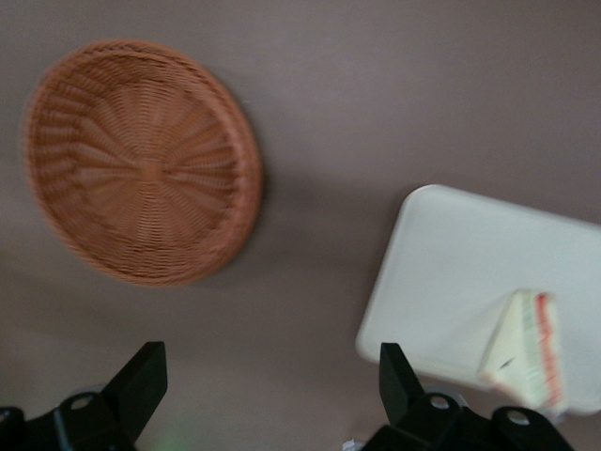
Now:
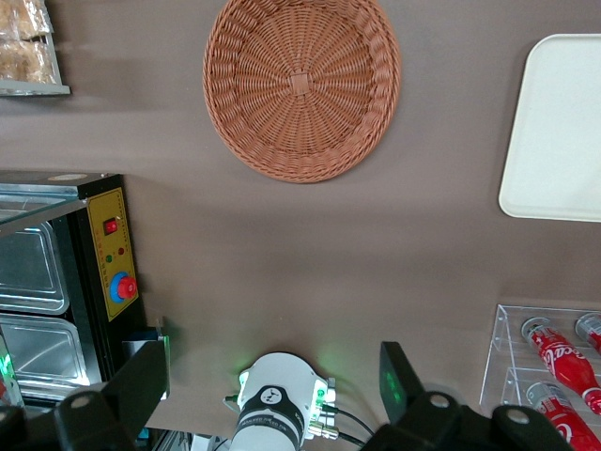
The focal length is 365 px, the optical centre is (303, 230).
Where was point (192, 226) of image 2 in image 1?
[9, 300]
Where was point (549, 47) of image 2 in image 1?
[429, 195]
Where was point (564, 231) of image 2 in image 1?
[424, 381]
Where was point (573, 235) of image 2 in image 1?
[431, 386]
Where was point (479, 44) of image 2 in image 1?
[357, 173]
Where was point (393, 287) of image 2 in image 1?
[239, 406]
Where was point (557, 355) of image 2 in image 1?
out of view
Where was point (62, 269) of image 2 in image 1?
out of view
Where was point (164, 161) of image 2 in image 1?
out of view
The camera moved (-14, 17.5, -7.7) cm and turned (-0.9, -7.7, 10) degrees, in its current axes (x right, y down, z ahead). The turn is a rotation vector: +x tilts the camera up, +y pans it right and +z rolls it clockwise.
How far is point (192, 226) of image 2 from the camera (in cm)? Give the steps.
In image 1: (9, 300)
Lens distortion: small
Without the rotation = (9, 300) rotated by (0.9, 7.7, -10) degrees = (97, 330)
Shift in y = 330 - 226 = 104 px
Pixels from centre = 330 - 230 = 100 px
Depth = (focal length * move down - pixels from centre * move ahead) / shift = (365 * 17.5 - 100 * (-7.7)) / 104 = (6387.5 - (-770)) / 104 = 7157.5 / 104 = 68.8 cm
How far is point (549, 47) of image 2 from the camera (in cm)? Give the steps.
In image 1: (429, 195)
Lens distortion: small
Without the rotation = (429, 195) rotated by (0.9, 7.7, -10) degrees = (478, 160)
Shift in y = 160 - 47 = 113 px
Pixels from centre = 160 - 230 = -70 px
Depth = (focal length * move down - pixels from centre * move ahead) / shift = (365 * 17.5 - (-70) * (-7.7)) / 113 = (6387.5 - 539) / 113 = 5848.5 / 113 = 51.8 cm
